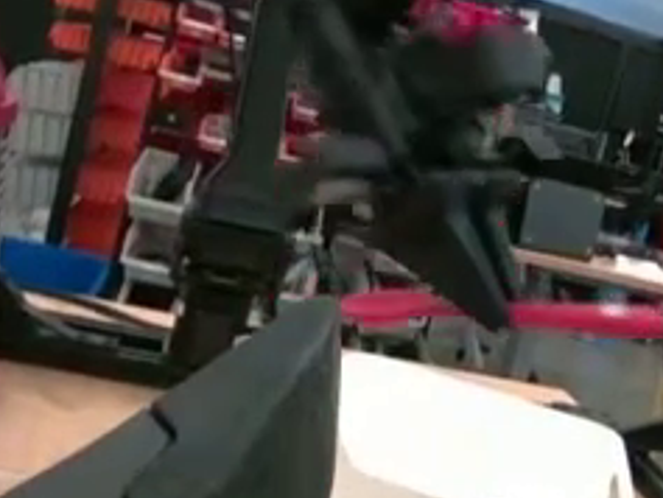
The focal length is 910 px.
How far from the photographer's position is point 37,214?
274.7 centimetres

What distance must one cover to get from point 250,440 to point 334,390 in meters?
0.03

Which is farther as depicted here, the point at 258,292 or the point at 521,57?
the point at 258,292

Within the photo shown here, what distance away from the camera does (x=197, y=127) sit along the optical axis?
2.68 metres

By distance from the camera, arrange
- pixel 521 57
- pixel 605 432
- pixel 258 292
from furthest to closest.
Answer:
1. pixel 258 292
2. pixel 605 432
3. pixel 521 57

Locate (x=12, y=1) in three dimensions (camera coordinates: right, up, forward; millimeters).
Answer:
(-1350, 1061, 3935)

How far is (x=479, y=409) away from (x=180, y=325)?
23.7 cm

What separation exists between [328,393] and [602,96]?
190.12 inches

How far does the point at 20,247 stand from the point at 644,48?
11.387 feet

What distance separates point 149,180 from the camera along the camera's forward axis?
2.66m

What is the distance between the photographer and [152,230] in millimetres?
2549

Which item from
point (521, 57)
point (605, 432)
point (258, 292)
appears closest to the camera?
point (521, 57)

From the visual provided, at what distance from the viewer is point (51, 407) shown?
2.120ft

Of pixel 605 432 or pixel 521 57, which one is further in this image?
pixel 605 432

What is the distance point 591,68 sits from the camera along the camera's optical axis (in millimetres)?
4637

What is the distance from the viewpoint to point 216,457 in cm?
6.9

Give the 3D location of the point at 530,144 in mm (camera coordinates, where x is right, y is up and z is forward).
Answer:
(109, 57, 485)

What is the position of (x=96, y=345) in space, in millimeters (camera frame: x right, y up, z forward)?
(-173, -71, 706)

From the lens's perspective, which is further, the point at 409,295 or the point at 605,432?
the point at 605,432

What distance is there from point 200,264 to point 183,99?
6.765 ft

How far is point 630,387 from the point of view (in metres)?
3.76

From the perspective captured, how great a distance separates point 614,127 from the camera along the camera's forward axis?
4.64m

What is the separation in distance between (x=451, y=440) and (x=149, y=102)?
2182 mm
